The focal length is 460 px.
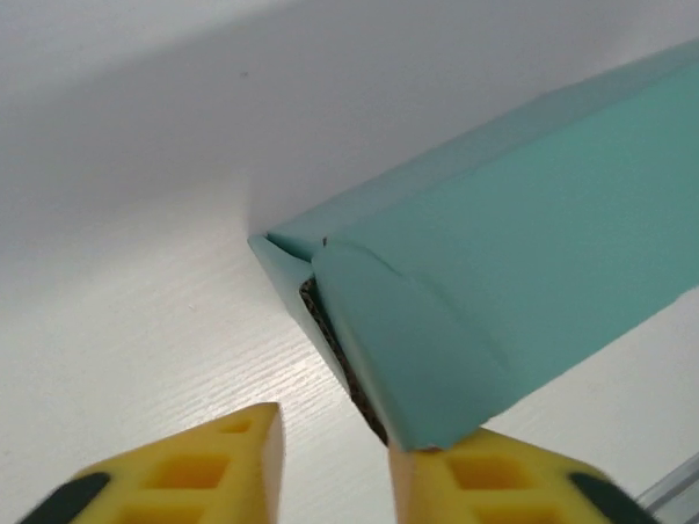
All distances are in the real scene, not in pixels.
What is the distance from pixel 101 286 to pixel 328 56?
12.0 cm

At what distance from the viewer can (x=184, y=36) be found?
0.155 m

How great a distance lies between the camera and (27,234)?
0.149 metres

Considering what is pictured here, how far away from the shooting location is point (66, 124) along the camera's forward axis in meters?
0.147

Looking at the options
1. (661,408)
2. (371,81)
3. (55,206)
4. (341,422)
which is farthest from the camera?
(661,408)

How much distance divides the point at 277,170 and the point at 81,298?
84mm

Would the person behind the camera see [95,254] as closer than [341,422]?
Yes

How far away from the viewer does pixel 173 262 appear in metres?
0.166

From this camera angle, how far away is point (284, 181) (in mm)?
175

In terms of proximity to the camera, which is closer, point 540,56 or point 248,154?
point 248,154

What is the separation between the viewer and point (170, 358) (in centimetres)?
17.2

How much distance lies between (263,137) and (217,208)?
0.032 m

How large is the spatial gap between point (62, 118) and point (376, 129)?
11.3 cm

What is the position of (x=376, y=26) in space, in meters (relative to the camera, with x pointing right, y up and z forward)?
(0.010, 0.093, 0.177)

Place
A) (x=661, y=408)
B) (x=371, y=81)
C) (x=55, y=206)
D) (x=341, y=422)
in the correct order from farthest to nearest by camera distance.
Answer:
(x=661, y=408), (x=341, y=422), (x=371, y=81), (x=55, y=206)

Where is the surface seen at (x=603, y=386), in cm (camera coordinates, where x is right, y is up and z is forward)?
(14.0, -6.9, 25.3)

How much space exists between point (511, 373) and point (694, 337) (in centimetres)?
26.5

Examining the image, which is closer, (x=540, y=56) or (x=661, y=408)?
(x=540, y=56)

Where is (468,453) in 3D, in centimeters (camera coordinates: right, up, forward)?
(1.9, -3.0, 7.1)

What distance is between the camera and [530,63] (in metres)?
0.204

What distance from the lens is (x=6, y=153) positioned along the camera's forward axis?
0.143 m

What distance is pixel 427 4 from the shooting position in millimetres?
183

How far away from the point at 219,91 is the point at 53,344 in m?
0.108
